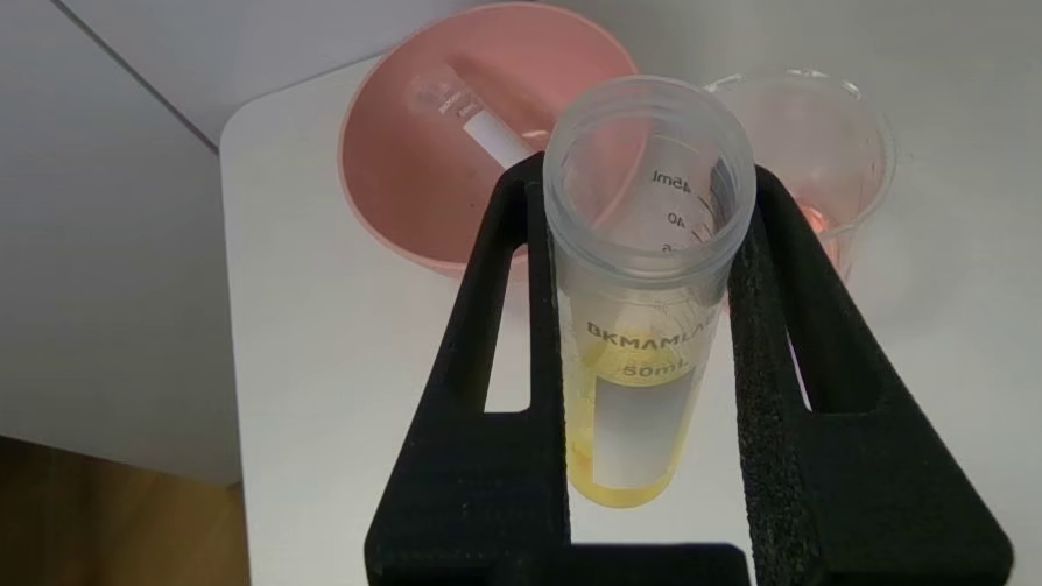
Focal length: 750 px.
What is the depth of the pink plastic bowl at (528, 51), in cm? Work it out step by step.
Physical size ≈ 14.5 cm
Edge pixels: (367, 229), (559, 8)
Apparent size = √((559 - 367)² + (229 - 8)²) = 293 px
Depth = focal length · physical size / apparent size = 750 · 14.5 / 293 = 37.1 cm
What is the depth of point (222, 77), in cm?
45.7
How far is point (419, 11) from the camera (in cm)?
46.4
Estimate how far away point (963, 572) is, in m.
0.063
